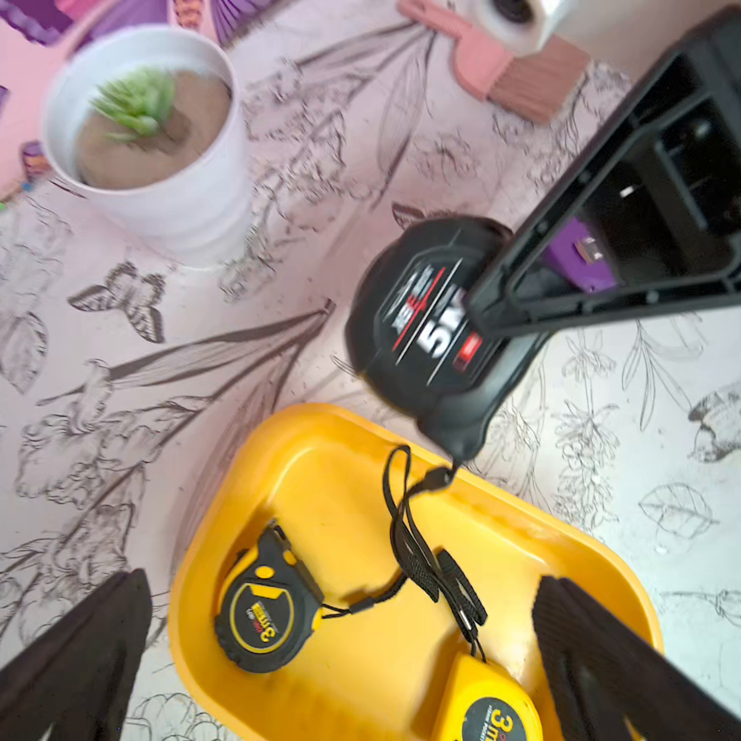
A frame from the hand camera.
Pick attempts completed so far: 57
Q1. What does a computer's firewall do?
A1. Filters network traffic

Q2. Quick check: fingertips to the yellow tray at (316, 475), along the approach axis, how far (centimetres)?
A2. 18 cm

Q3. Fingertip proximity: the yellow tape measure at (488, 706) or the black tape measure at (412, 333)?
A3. The black tape measure

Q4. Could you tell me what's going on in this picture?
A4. A black gripper is by a black tape measure above a yellow tray holding smaller tape measures, on a floral-patterned surface with a potted plant and a pink brush nearby.

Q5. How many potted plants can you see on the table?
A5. Just one

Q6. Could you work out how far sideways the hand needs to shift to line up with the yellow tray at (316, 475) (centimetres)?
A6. 2 cm to the left

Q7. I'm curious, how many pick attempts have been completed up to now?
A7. So far, 57 pick attempts have been completed.

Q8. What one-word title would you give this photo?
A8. Measuring

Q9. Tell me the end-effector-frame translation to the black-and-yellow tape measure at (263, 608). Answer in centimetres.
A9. 5 cm to the left; 15 cm down; 10 cm forward

